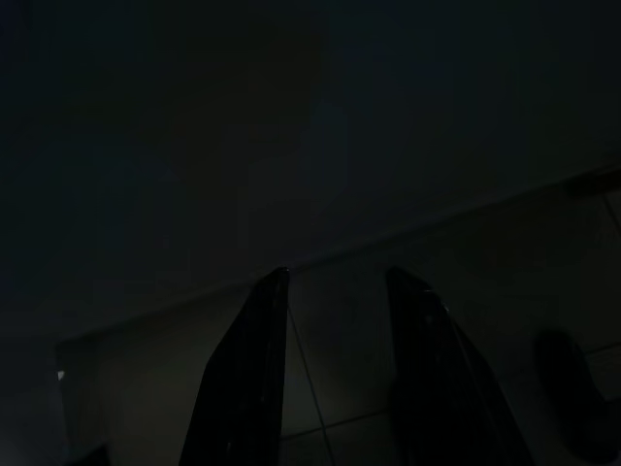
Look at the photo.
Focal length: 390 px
What is the depth value of the point at 616,212, in meters? Return JSON.
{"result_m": 0.62}
For this image, determine the depth of the point at 272,357. Use meters. Return JSON.
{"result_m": 0.08}
If you measured straight from the point at 298,440 to the point at 323,429 with a ruler, what would you get, in meters? Return JSON.
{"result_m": 0.05}
depth from camera for the point at 331,440
Use meters. Return JSON.
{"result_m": 0.64}
what's the real distance the point at 616,212 to the point at 329,403
Use meters. Return JSON.
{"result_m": 0.56}
Say the depth of the point at 323,429. Use meters. Return JSON.
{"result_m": 0.64}
distance from camera to the point at 329,403, in meters? Return JSON.
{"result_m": 0.64}
Please give distance of the point at 331,440 from the point at 272,357. Use meters. Return JSON.
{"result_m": 0.64}
